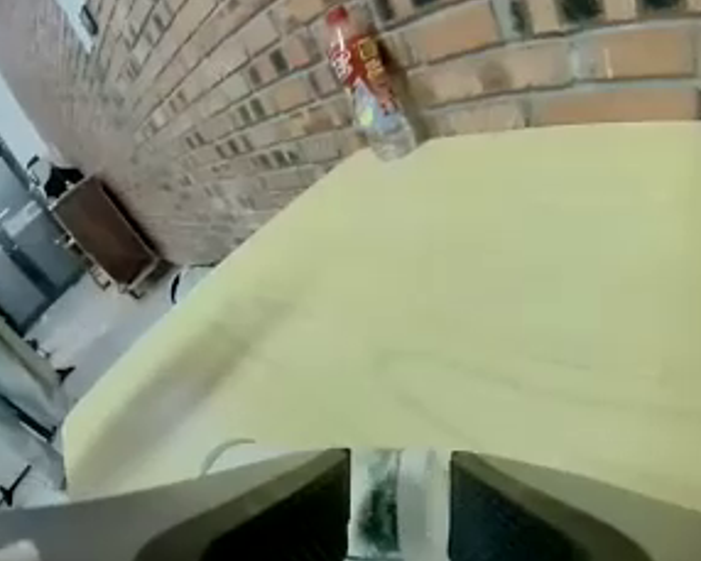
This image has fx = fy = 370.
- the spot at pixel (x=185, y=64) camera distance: 77.6 cm
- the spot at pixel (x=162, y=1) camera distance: 65.9 cm
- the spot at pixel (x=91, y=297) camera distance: 397.3 cm
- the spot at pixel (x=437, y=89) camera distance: 43.5 cm
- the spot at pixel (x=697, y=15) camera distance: 19.1 cm
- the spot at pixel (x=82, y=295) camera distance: 427.0 cm
